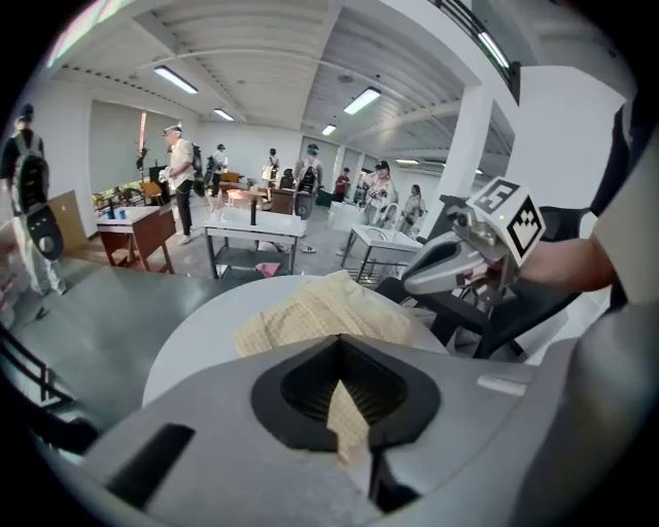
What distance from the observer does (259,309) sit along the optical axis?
0.243 metres

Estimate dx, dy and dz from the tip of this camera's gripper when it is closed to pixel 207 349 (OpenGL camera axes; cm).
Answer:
(-18.2, -7.0, -5.0)

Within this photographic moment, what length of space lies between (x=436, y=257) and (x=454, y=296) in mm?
198

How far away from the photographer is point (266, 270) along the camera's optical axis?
1208mm

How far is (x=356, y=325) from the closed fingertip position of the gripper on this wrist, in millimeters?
98

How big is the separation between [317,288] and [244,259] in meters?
1.257

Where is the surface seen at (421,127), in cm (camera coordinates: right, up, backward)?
(184.6, 283.9, -246.8)

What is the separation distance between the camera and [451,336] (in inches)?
12.58

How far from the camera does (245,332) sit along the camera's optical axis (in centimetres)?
19.9

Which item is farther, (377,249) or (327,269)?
(327,269)

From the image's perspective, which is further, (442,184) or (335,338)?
(442,184)

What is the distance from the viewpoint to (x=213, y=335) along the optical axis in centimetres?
18.0

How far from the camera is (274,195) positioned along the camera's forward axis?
287.3 centimetres

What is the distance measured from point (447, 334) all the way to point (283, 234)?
106.6 cm

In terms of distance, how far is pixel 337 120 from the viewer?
3.456 m

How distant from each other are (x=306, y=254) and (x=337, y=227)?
1760 mm

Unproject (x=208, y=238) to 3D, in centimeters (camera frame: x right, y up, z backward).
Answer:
(-92.7, 15.7, -95.4)

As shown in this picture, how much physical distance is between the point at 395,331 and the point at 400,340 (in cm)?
1.4

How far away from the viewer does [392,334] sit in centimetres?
20.7

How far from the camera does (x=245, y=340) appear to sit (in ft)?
0.624

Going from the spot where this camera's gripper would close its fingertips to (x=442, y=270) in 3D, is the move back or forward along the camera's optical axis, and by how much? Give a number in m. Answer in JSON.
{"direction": "forward", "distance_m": 0.049}

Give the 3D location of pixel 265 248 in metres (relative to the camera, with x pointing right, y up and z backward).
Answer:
(-0.748, 0.119, -1.583)

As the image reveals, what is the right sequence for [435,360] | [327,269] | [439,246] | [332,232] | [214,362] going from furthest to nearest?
[332,232] > [327,269] > [439,246] > [214,362] > [435,360]

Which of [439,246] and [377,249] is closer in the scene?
[439,246]

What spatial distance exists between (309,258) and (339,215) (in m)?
1.901

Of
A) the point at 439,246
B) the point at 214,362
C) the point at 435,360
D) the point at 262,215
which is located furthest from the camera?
the point at 262,215

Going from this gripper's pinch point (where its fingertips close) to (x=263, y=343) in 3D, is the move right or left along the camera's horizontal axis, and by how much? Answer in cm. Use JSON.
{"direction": "left", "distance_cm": 11.0}
